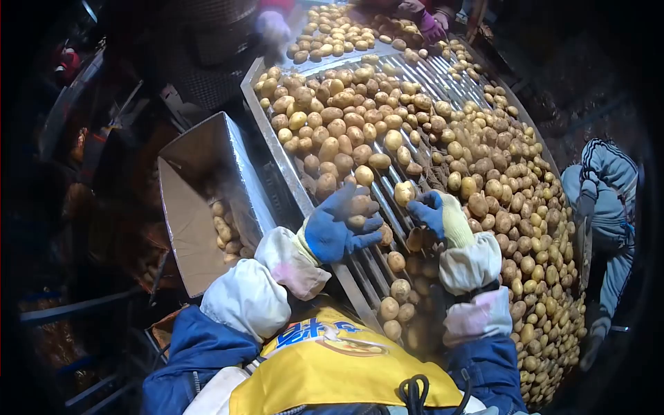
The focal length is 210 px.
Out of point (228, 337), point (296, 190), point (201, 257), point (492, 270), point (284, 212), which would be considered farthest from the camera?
point (284, 212)

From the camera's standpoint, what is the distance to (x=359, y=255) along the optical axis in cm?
44.7

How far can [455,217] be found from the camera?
0.316m

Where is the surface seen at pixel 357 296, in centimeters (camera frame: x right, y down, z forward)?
(5.5, 16.3, 38.4)

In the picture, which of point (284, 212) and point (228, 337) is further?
point (284, 212)

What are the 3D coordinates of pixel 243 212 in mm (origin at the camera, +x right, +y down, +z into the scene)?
(-187, 1, 444)

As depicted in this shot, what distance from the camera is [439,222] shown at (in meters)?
0.327

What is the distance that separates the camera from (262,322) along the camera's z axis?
0.852 feet

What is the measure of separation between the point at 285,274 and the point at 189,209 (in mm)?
454

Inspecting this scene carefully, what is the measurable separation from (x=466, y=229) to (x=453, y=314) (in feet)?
0.475

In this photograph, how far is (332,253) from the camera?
0.336 m

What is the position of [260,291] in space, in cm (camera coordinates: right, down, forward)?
(-9.4, 11.0, 26.9)

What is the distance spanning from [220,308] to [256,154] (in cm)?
62.3

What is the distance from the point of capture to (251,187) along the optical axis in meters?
0.446

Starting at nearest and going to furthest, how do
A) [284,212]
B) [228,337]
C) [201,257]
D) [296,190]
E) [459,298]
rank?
[228,337]
[459,298]
[296,190]
[201,257]
[284,212]

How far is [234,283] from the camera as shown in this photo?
268 millimetres

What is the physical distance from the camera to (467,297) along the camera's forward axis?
0.891 ft

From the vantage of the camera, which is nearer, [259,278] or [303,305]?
[259,278]

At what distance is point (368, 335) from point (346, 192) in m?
0.227

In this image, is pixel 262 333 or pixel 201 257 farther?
pixel 201 257

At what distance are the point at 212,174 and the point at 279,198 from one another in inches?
10.00

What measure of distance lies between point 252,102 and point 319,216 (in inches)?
13.74

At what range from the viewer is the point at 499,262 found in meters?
0.248
